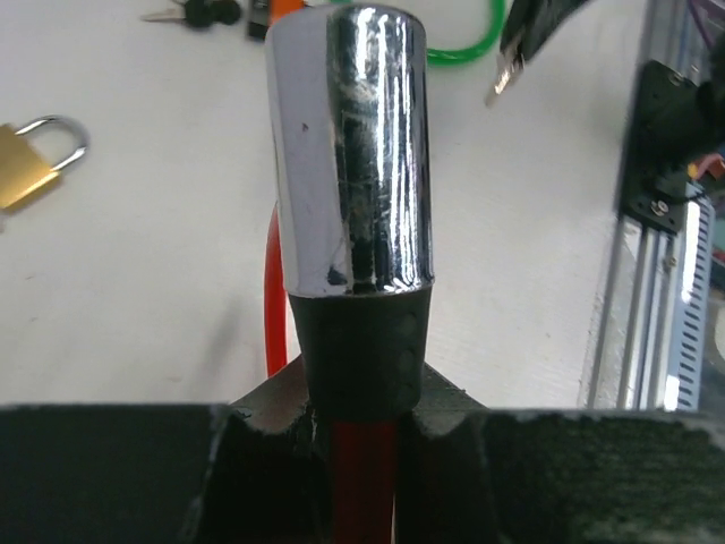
> Please estimate how far the brass padlock lies ahead of the gripper tips along its pointing axis. Give it in cm. Reply in plain English.
Looks like 14.3 centimeters.
> Tell me whether the brass padlock is left or right of the end effector. Reply in plain English.
It's left for the brass padlock.
